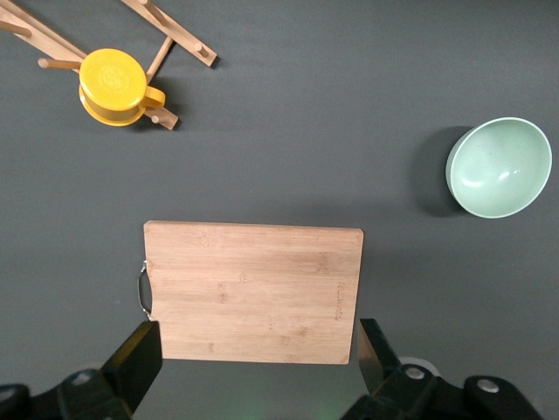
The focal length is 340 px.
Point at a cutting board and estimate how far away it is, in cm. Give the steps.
Pixel: (243, 292)
Endpoints: (151, 289), (356, 297)
Apparent span = √((356 - 151)² + (297 - 289)²) = 205 px
Actual span ≈ 32.6 cm
Distance = focal length · actual span / apparent span = 340 · 32.6 / 205 = 54.1 cm
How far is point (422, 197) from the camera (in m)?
0.510
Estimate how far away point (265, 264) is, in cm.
52.5
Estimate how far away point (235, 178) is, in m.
0.500
